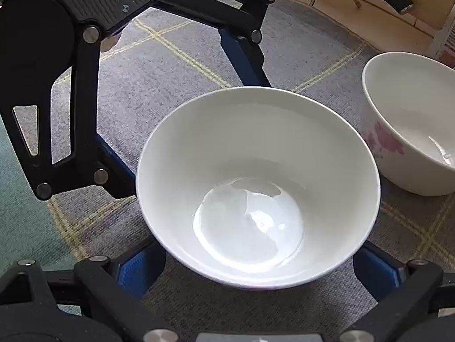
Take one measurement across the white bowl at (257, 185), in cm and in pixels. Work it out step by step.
True size ~ 10.1 cm
Opposite edges: (136, 188), (379, 188)
Apparent size = 379 - 136 = 243 px
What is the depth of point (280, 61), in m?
0.28
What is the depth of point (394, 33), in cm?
35.3
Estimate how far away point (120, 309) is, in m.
0.07
